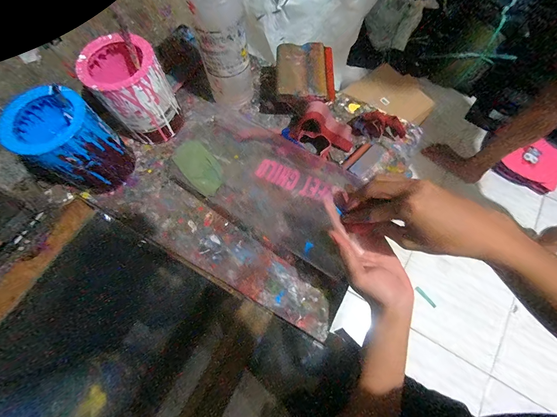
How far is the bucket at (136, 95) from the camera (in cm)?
44.7
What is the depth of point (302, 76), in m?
0.46
